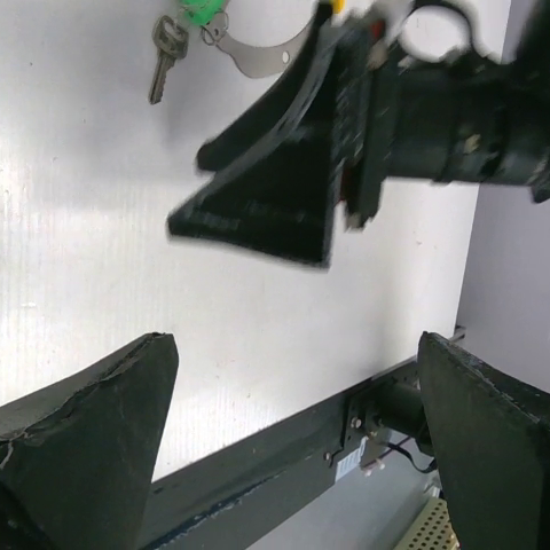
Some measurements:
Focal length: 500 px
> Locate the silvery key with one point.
[166, 56]
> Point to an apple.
I don't see the apple anywhere in the frame.
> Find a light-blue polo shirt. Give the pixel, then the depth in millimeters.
I can't answer that: there isn't a light-blue polo shirt in the photo.
